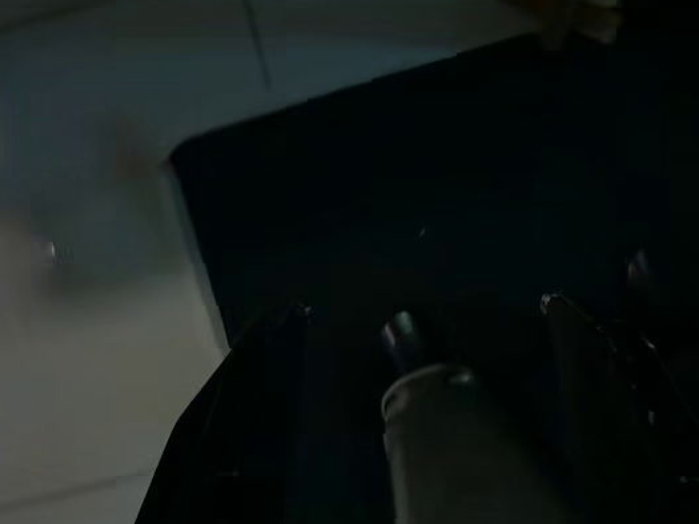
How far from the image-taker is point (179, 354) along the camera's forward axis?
62.7cm

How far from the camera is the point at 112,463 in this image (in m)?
0.64

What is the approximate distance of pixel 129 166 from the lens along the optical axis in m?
0.64

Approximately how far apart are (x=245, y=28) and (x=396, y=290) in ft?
1.17

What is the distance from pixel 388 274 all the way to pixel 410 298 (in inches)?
1.46

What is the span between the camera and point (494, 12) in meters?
0.60

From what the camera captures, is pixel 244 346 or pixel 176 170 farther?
pixel 176 170

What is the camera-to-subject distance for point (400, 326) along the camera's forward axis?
60.7 centimetres

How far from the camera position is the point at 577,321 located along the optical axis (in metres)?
0.09

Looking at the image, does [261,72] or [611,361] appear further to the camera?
[261,72]

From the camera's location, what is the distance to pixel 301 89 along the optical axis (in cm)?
62.2

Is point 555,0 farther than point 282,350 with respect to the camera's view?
Yes

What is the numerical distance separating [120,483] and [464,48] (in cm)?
63.8

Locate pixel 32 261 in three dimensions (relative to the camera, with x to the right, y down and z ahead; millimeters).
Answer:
(-371, -1, 647)

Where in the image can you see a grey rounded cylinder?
(445, 455)

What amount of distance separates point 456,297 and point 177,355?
0.32m

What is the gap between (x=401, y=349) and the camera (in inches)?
23.74

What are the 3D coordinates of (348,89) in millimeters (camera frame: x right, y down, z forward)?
(0, -202, 618)
